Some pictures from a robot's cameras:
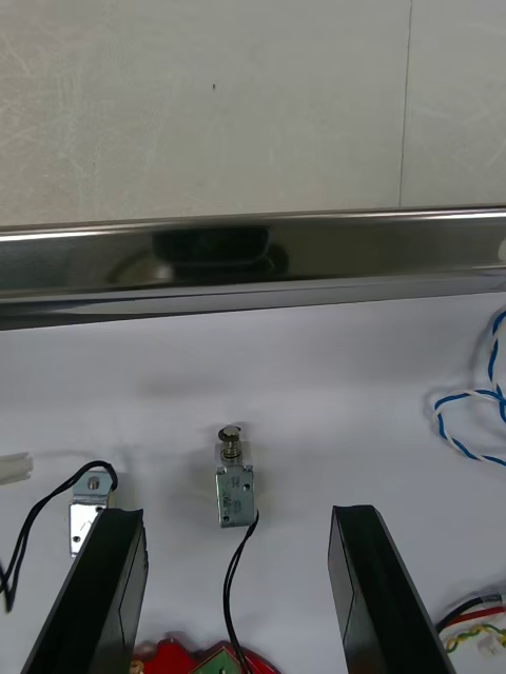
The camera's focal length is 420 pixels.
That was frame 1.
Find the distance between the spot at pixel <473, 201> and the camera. ~10.4 cm
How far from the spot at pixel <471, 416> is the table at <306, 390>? ~5.2 cm
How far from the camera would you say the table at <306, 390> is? ~11.5 cm
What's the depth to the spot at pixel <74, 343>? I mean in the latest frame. ~10.5 cm
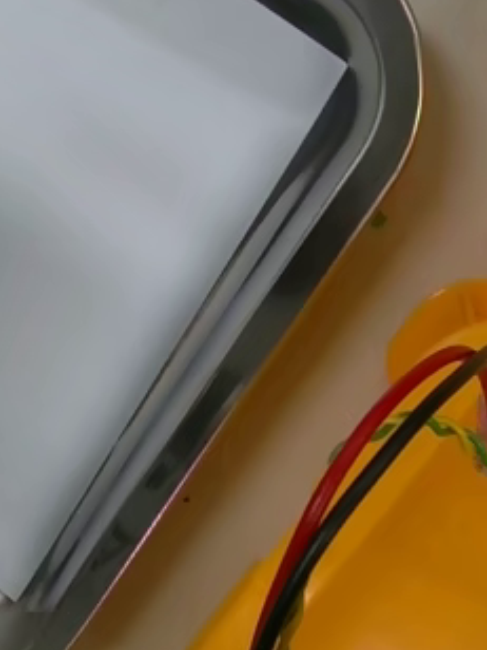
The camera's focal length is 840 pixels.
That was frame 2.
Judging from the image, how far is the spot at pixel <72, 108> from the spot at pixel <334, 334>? ~10.0 cm
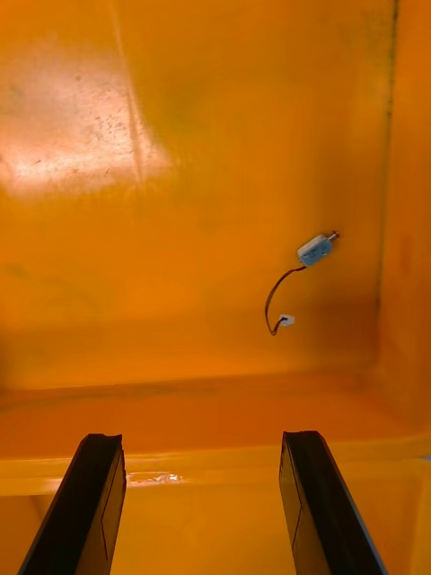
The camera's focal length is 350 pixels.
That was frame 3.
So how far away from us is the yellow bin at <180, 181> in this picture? ~22.1 cm
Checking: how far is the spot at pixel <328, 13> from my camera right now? ~18.9 cm
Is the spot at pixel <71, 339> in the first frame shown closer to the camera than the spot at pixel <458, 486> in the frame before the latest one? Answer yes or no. yes
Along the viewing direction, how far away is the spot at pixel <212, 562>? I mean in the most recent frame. ~33.7 cm
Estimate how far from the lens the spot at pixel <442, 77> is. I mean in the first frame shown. ~9.5 cm
